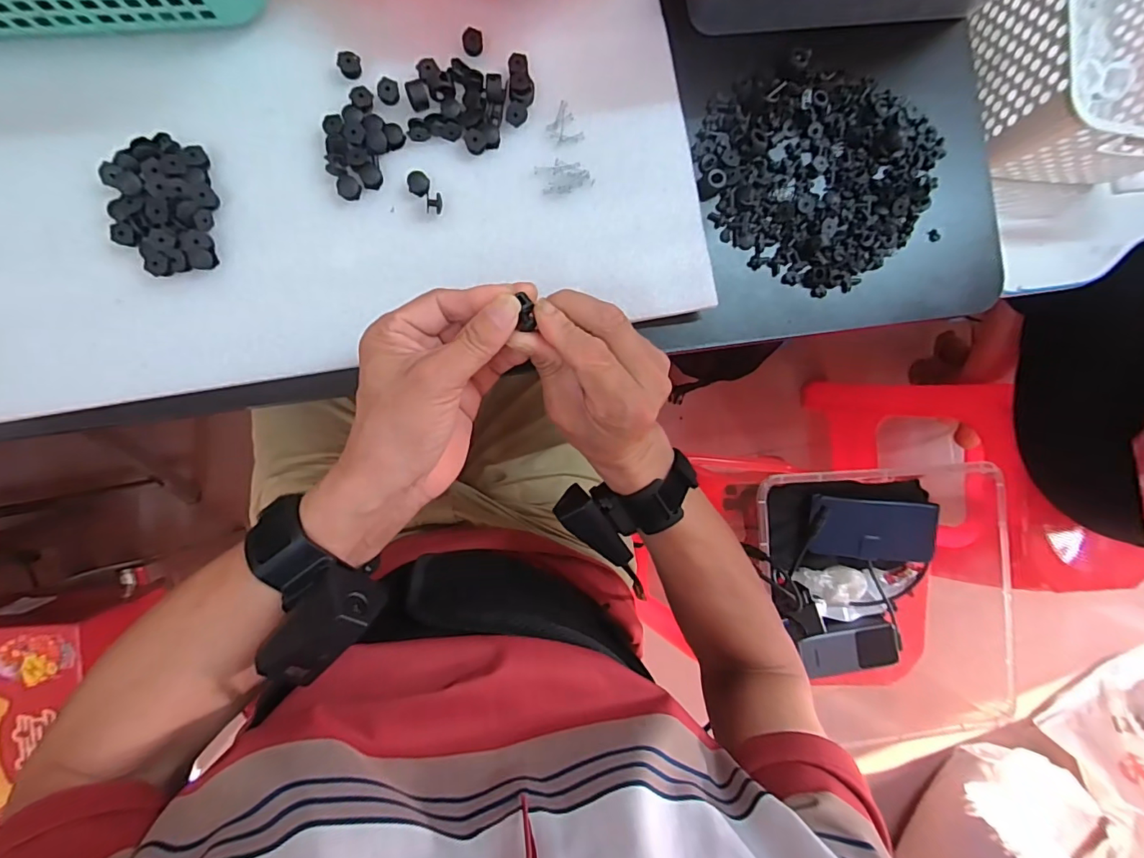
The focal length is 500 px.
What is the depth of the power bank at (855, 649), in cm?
63.9
